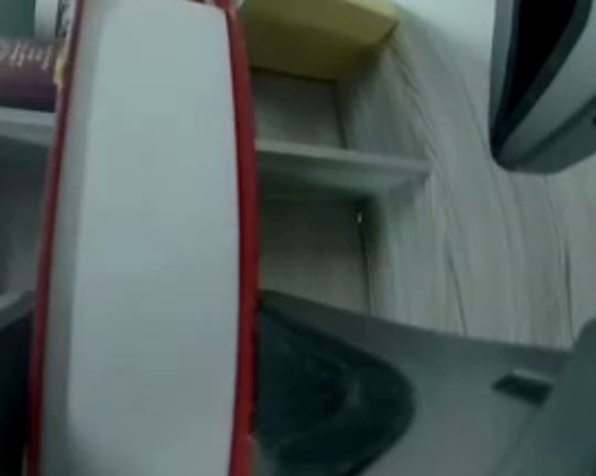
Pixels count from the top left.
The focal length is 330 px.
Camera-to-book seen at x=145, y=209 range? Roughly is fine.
Around 8 cm.

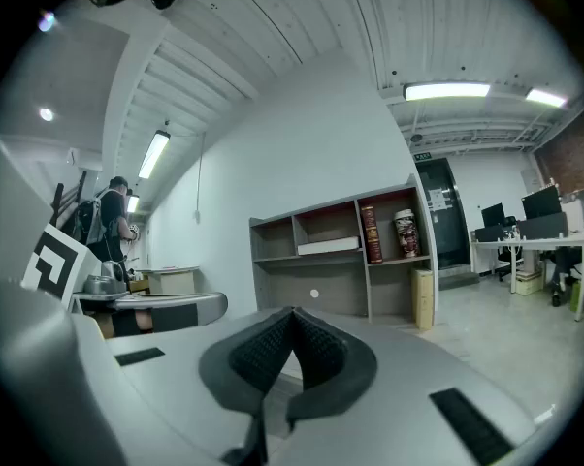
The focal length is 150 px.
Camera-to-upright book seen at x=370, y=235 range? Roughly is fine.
Around 50 cm.

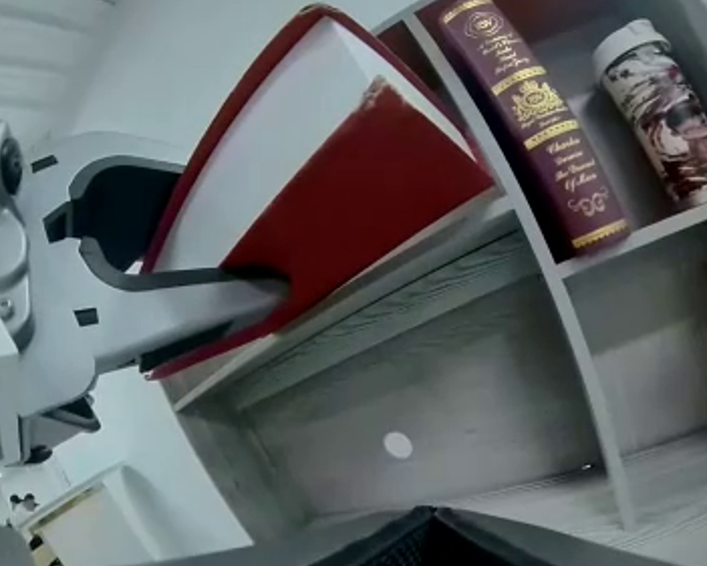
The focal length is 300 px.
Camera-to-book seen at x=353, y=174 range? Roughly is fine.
Around 11 cm.

